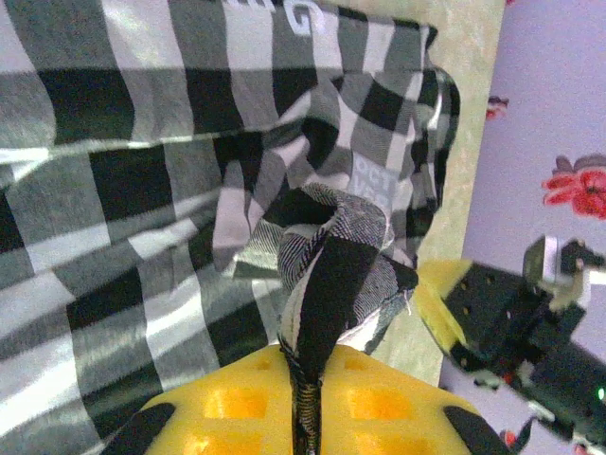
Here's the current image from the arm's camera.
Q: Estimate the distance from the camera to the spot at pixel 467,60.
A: 46.7 cm
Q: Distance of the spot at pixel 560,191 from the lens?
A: 53.1 cm
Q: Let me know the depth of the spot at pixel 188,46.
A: 20.4 cm
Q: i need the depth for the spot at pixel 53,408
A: 19.4 cm
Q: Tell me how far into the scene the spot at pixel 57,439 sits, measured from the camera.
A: 20.0 cm
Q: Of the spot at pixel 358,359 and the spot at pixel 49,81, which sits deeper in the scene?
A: The spot at pixel 49,81
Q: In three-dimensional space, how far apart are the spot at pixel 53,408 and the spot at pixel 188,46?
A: 20.6 cm
